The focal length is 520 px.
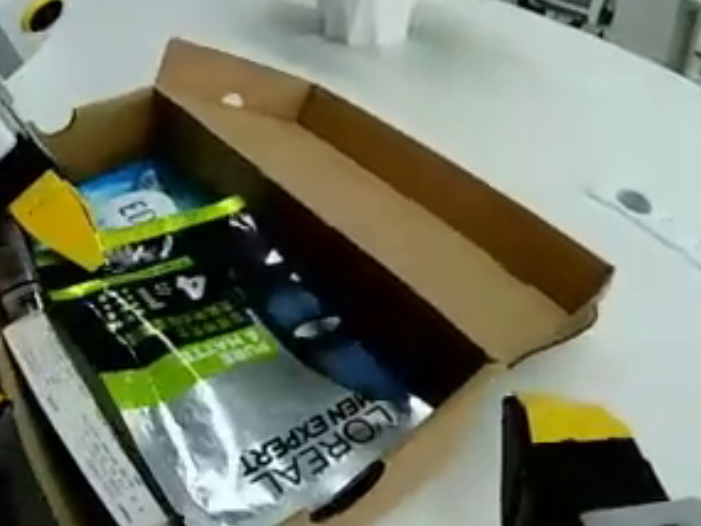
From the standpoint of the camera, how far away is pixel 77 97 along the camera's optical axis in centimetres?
51.2

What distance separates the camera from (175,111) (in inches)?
12.51

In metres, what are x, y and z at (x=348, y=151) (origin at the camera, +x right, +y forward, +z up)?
(-0.001, 0.421, 0.092)

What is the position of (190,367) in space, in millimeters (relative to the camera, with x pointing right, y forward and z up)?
(-63, 202, -44)

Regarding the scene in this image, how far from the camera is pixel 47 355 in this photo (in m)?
0.190

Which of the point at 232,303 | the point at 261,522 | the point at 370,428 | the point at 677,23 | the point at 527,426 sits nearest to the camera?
the point at 527,426

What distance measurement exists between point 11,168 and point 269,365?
0.140m

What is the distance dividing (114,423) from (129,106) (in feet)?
0.778

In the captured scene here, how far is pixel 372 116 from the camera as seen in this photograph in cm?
40.7

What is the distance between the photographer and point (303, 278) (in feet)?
0.839

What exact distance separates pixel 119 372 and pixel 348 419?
0.093 metres

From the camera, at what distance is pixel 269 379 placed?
203 mm

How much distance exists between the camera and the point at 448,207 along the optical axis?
1.210 ft

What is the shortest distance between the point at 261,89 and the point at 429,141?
0.579 ft

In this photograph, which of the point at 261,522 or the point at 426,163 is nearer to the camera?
the point at 261,522

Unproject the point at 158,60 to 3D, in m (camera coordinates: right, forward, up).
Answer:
(-0.246, 0.606, 0.263)

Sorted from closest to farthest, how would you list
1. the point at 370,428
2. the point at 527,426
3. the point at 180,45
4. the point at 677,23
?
the point at 527,426, the point at 370,428, the point at 180,45, the point at 677,23

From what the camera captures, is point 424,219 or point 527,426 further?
point 424,219

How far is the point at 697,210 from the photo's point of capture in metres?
0.459

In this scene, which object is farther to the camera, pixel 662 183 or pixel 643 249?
pixel 662 183

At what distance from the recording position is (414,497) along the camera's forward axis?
237mm

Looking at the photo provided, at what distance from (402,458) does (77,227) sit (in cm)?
16.3

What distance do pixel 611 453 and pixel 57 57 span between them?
0.760 m
